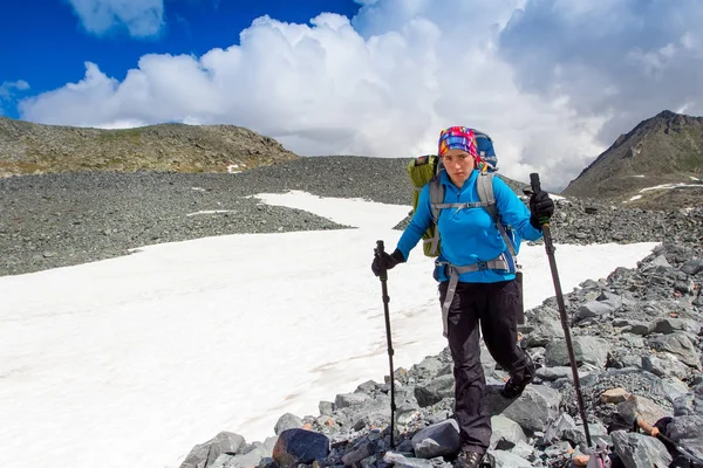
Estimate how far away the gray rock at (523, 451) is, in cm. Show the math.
Opposite edges: (514, 445), (532, 453)
Real span ≈ 16.4 cm
Span in pixels = √((532 - 514)² + (453 - 445)²) = 20 px
Focal length ≈ 480 px
Distance = focal length · real span / span in pixels = 480 · 16.4 / 20 = 393.6 cm
